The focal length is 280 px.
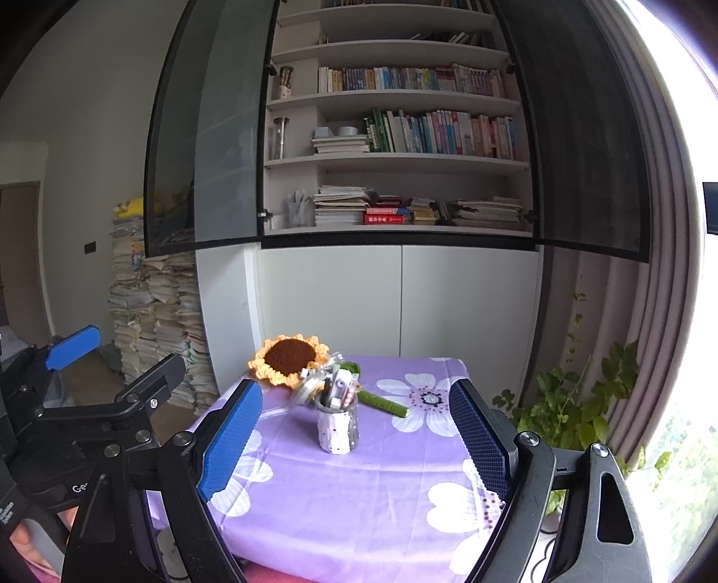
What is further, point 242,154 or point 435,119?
point 435,119

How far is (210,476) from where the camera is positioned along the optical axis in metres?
0.064

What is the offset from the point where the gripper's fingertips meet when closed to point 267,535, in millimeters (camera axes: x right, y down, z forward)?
(-116, 257, 122)

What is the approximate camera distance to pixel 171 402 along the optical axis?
4.143 feet

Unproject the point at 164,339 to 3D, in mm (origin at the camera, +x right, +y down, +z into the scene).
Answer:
(-985, 167, 1167)

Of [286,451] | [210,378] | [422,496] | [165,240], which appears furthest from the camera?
[210,378]

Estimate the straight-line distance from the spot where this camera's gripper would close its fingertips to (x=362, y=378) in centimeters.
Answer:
55.5

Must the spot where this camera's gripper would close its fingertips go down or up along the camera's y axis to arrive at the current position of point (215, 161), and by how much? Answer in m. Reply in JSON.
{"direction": "up", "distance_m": 0.462}

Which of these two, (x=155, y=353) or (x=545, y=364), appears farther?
(x=155, y=353)

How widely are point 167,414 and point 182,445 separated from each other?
1.560 metres

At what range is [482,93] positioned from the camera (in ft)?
2.669

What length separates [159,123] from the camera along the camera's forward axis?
40.6 cm

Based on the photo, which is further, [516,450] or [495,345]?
[495,345]

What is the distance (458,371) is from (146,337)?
1510 mm

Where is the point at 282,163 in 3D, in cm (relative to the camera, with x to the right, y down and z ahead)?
(-26.9, -52.1, 88.5)

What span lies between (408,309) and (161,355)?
1277 mm

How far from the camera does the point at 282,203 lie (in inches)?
38.42

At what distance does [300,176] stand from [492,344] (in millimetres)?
955

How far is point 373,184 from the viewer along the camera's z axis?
3.755 ft

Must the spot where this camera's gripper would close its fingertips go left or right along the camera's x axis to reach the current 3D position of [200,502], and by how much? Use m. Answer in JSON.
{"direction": "left", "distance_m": 0.041}

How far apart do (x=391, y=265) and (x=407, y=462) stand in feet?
2.135

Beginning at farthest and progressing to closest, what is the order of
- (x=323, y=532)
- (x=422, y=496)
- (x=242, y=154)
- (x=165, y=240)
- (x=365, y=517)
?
1. (x=242, y=154)
2. (x=165, y=240)
3. (x=422, y=496)
4. (x=365, y=517)
5. (x=323, y=532)

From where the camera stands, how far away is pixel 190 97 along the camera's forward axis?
47.3 centimetres

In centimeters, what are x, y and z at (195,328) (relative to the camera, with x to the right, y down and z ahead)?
(-73.1, 9.7, 110.4)

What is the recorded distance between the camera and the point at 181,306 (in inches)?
42.74

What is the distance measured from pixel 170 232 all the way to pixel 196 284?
0.569m

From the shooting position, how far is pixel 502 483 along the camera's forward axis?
2.57 inches
